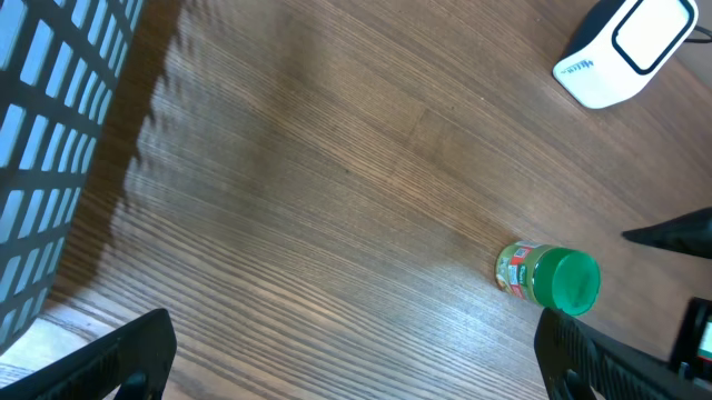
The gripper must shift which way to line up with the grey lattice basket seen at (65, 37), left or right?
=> left
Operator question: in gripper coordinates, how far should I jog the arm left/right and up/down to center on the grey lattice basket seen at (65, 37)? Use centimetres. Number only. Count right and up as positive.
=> -13.5, 6.8
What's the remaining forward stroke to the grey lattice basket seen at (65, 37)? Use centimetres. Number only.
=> 11.2
